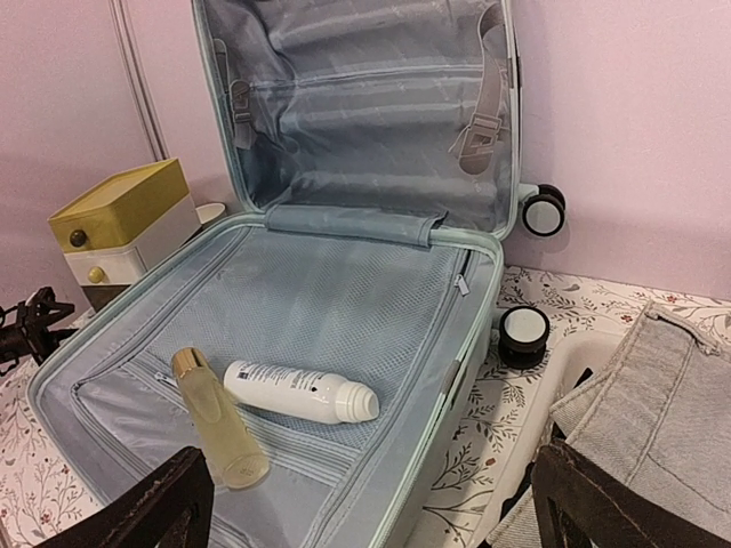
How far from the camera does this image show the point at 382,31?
439 millimetres

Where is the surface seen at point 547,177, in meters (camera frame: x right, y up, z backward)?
(0.235, 0.123, -0.461)

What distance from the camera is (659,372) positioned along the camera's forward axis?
0.176m

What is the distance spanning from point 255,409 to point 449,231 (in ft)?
0.917

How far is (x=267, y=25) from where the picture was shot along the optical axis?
50.1 centimetres

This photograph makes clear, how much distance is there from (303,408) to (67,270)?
0.702 metres

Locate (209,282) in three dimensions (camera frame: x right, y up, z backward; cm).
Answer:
(-21.3, -1.4, -49.6)

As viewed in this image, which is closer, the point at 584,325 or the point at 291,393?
the point at 291,393

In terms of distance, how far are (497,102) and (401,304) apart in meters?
0.225

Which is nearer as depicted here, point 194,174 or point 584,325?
point 584,325

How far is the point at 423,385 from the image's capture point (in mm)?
301

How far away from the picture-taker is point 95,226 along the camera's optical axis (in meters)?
0.495

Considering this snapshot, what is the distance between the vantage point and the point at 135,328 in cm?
41.8

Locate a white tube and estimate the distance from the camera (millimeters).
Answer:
[299, 392], 310 millimeters

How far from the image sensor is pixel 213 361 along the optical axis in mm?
401

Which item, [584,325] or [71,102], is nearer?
[584,325]

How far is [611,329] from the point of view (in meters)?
0.411

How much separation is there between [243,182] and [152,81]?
41.8 centimetres

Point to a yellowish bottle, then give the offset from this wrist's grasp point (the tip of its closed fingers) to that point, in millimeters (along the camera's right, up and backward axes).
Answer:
(219,432), offset (-128, -85, -205)
